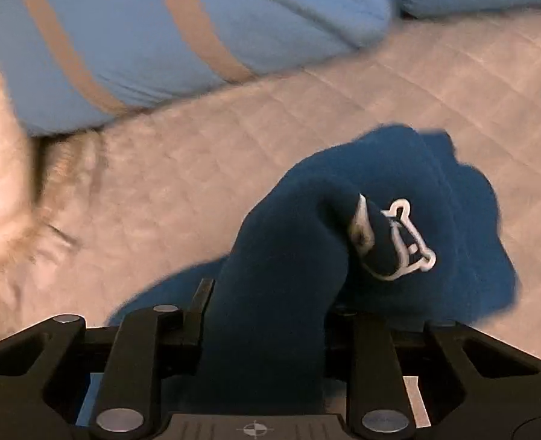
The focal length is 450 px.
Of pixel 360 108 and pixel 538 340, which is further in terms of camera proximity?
pixel 360 108

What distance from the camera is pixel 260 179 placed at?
16.59 inches

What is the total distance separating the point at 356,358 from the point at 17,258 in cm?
65.1

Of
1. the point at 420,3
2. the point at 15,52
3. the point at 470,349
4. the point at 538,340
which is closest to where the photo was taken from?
the point at 470,349

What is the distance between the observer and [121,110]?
0.628 meters

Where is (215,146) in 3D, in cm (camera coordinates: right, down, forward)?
(-6.2, -8.1, 49.9)

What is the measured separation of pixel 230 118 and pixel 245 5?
0.134 m

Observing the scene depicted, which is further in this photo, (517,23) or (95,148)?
(95,148)

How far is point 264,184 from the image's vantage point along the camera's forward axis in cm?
41.5

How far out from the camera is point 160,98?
1.938 feet

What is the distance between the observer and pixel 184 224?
459 millimetres

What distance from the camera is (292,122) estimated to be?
1.435 ft

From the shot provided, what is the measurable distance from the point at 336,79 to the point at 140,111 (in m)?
0.328

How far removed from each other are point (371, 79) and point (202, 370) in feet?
1.205

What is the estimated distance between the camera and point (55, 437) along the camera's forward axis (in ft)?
0.170

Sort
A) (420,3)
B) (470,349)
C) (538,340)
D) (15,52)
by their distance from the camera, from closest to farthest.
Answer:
(470,349) → (538,340) → (420,3) → (15,52)

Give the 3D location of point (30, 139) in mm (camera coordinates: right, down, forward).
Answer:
(-389, -125, 656)

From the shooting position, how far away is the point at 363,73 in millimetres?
416

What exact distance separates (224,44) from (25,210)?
412 mm

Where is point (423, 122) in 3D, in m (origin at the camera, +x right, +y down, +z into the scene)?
(0.124, -0.076, 0.346)

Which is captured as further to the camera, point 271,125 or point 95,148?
point 95,148

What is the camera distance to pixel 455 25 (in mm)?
370

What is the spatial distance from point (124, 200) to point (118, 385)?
0.515 metres
